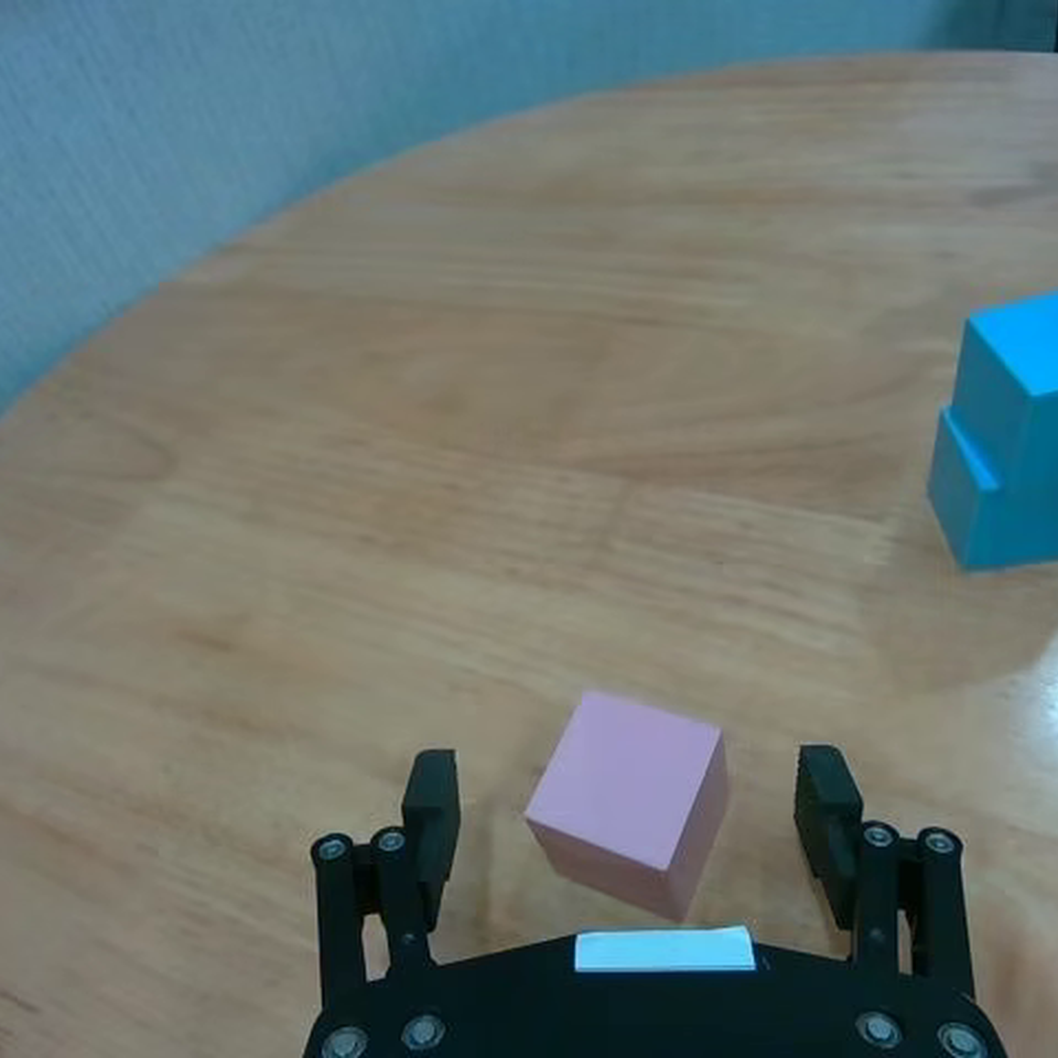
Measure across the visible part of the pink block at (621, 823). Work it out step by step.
Physical size: about 3.9 cm
Edges: (596, 886), (666, 712)
Size in pixels = sqrt((666 - 596)^2 + (886 - 712)^2) = 188 px
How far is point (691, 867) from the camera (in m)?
0.17
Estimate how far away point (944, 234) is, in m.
0.32
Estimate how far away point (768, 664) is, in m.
0.21
